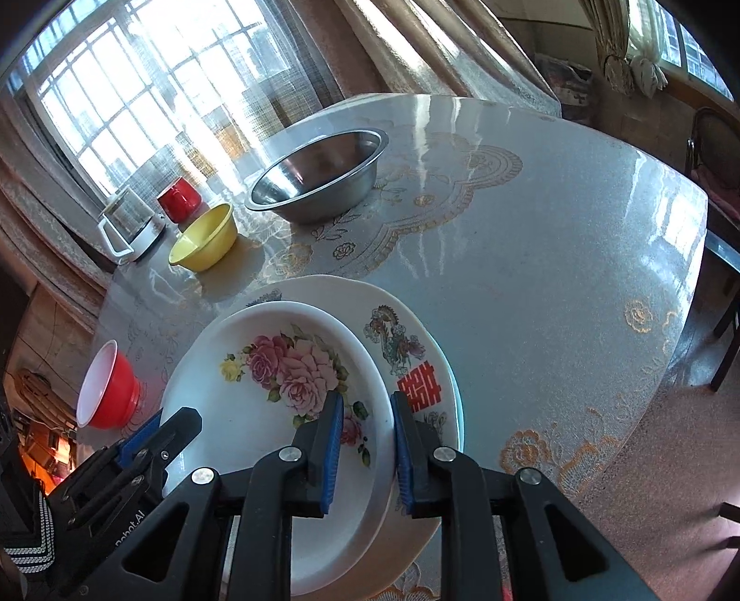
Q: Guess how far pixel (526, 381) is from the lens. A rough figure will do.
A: Around 14 centimeters.
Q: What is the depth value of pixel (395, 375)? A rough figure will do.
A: The depth is 13 centimeters.
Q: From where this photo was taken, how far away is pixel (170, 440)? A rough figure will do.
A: Depth: 11 centimeters.
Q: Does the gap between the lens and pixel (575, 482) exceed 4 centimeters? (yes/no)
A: Yes.
